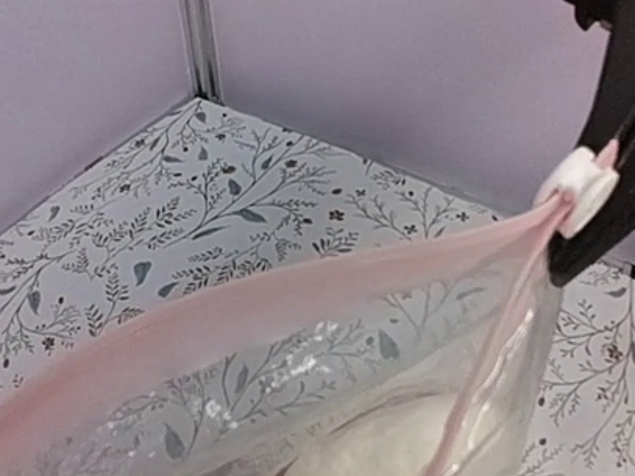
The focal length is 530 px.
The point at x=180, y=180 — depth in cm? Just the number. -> 61.0
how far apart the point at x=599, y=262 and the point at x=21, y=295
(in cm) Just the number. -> 62.2
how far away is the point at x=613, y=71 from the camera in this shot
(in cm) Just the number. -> 9.6
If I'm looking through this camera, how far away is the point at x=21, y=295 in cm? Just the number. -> 49.2
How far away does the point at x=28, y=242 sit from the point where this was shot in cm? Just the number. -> 54.4
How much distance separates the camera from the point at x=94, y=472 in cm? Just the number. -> 35.9
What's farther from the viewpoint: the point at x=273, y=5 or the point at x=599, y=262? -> point at x=273, y=5
